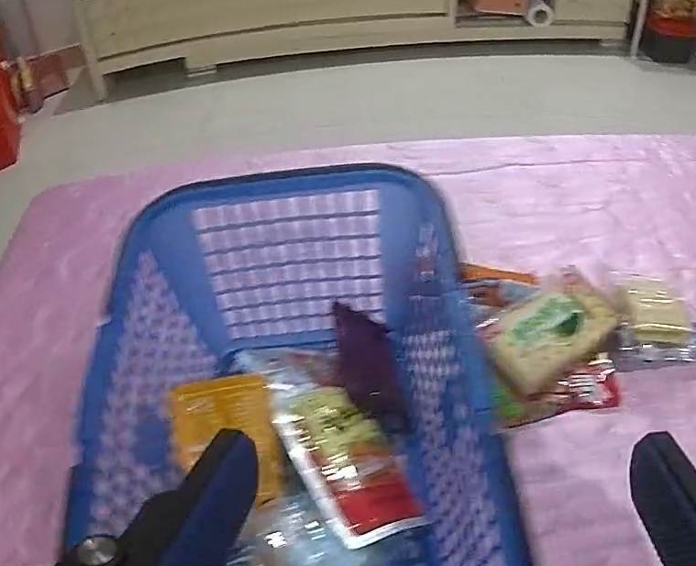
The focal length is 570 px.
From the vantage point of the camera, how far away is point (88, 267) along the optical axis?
1.484 feet

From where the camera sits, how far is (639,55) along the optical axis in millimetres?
1526

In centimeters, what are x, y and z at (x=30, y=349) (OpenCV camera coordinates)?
(-25.7, 5.2, 39.6)

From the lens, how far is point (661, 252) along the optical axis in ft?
1.335

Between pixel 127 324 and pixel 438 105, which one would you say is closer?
pixel 127 324

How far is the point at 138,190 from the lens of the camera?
51.8cm

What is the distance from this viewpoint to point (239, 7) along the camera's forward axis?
141.3cm

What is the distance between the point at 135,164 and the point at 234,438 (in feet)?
4.376

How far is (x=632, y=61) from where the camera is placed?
1.500 metres

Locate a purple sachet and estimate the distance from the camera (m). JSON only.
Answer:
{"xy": [364, 351], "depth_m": 0.338}

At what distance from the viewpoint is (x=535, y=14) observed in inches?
57.98

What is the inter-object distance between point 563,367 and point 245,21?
1431 mm

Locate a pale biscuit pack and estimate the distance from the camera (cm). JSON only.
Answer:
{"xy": [653, 310], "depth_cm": 33.6}

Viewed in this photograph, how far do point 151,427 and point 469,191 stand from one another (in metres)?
0.330

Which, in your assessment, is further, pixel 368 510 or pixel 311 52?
pixel 311 52

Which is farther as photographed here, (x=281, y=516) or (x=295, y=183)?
(x=295, y=183)

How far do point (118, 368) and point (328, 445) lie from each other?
11.0 centimetres

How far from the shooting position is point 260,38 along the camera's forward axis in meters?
1.488

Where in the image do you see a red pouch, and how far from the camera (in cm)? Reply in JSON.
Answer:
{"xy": [584, 393], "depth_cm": 32.6}

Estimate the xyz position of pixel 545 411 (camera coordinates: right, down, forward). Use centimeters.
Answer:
(12.0, 8.0, 32.5)

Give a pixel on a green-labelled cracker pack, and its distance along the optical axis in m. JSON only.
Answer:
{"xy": [547, 333], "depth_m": 0.345}

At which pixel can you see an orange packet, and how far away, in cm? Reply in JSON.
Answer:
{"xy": [213, 402], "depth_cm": 29.3}
